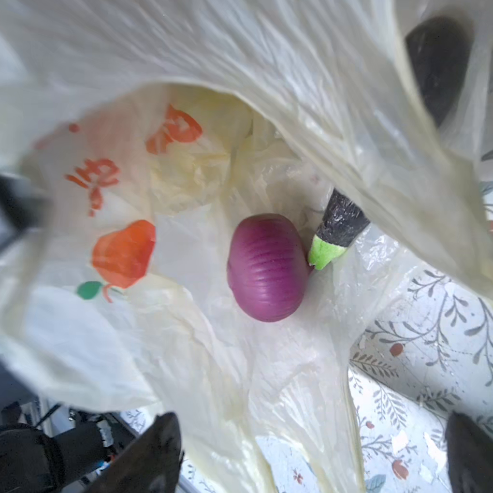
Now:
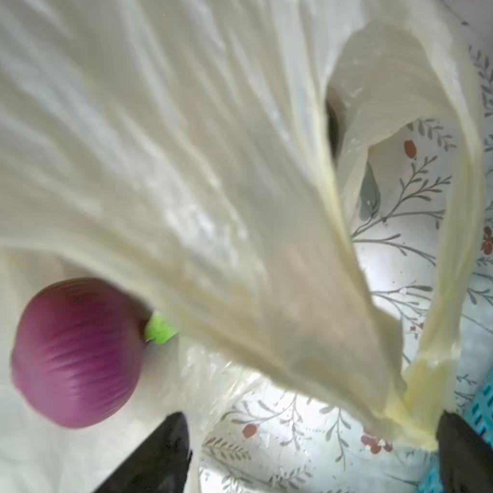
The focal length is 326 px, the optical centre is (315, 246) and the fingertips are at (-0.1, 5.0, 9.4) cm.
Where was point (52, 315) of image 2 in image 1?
[250, 230]
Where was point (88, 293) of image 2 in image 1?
[271, 221]
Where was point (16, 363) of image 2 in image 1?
[229, 267]
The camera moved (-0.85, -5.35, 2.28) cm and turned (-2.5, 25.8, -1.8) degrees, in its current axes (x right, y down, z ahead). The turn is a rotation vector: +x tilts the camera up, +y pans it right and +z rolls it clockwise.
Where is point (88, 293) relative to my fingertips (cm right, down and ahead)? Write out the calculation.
In image 1: (271, 221)
Lens distortion: small
Without the rotation = (271, 221) rotated by (2.5, -25.8, 1.8) degrees = (100, 196)
Shift in y = 196 − 293 = -97 px
Pixels from centre = 196 − 246 = -50 px
Depth = (focal length × move down − pixels from centre × move ahead) ÷ shift = (326 × (-5.35) − (-50) × 2.28) ÷ (-97) = (-1744.1 − (-114)) ÷ (-97) = -1630.1 ÷ (-97) = 16.8 cm
Right of the camera = (x − centre x) × depth ÷ focal length = (88 − 315) × 16.8 ÷ 326 = -11.7 cm
Down from the camera = (y − centre y) × depth ÷ focal length = (293 − 246) × 16.8 ÷ 326 = 2.4 cm
Offset = (right, down, depth) − fingertips = (-11.7, 2.4, 16.8) − (-0.1, 5.0, 9.4) = (-11.6, -2.6, 7.4) cm
Between the fingers? no
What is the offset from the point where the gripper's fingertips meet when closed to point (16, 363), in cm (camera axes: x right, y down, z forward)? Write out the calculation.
In image 1: (229, 267)
Lens distortion: small
Without the rotation = (229, 267) rotated by (2.5, -25.8, 1.8) degrees = (36, 250)
Shift in y = 250 − 363 = -113 px
Pixels from centre = 250 − 246 = 4 px
Depth = (focal length × move down − pixels from centre × move ahead) ÷ shift = (326 × (-5.35) − 4 × 2.28) ÷ (-113) = (-1744.1 − 9.12) ÷ (-113) = -1753.22 ÷ (-113) = 15.5 cm
Right of the camera ≈ -14.3 cm
Down from the camera ≈ 5.2 cm
Offset = (right, down, depth) − fingertips = (-14.3, 5.2, 15.5) − (-0.1, 5.0, 9.4) = (-14.2, 0.2, 6.1) cm
Between the fingers? no
